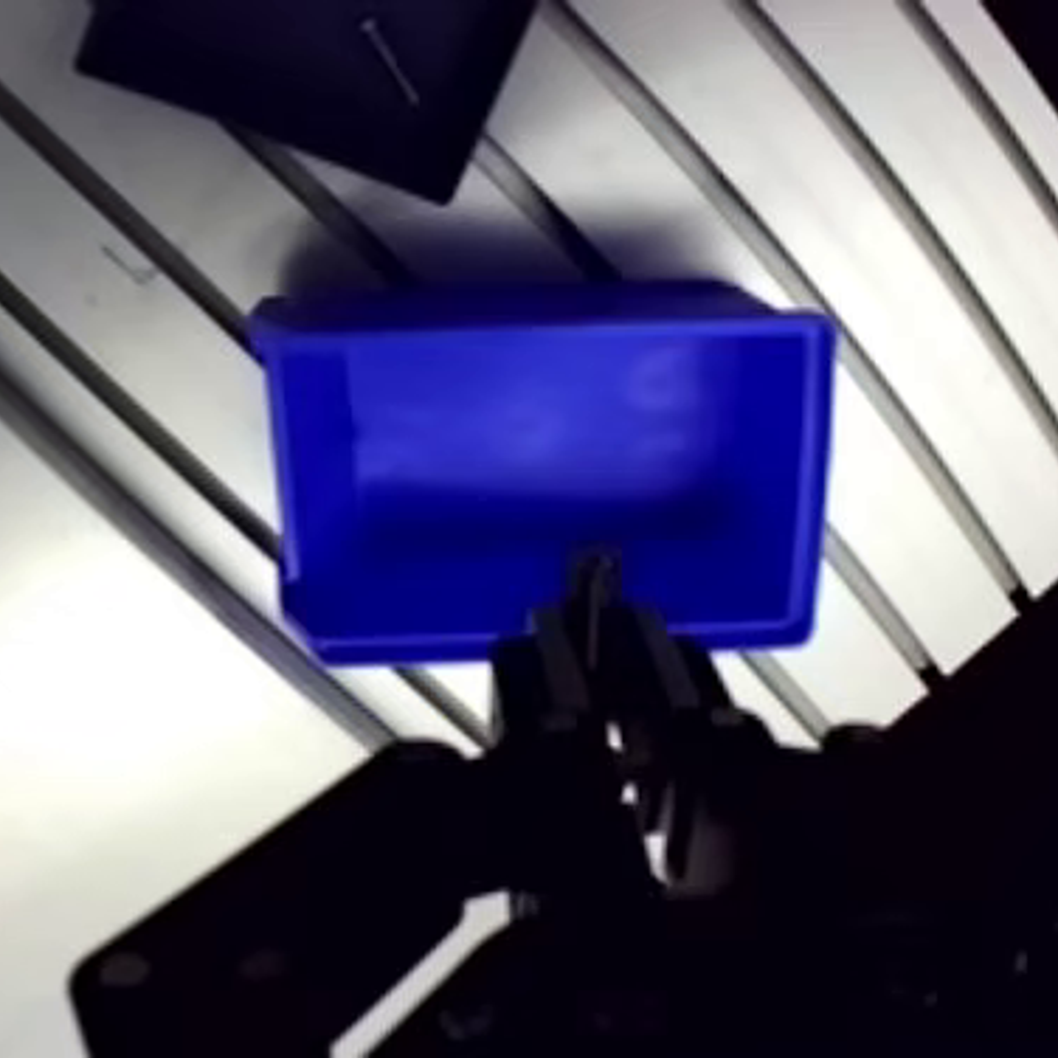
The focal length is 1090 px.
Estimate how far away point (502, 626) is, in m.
0.329
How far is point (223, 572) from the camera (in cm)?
39.7
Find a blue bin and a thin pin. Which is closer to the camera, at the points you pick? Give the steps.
Blue bin: at (516, 429), depth: about 37.0 cm
Thin pin: at (392, 63), depth: about 31.6 cm
Compare the depths: 31.6 < 37.0
Closer: thin pin
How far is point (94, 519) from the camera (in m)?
0.375
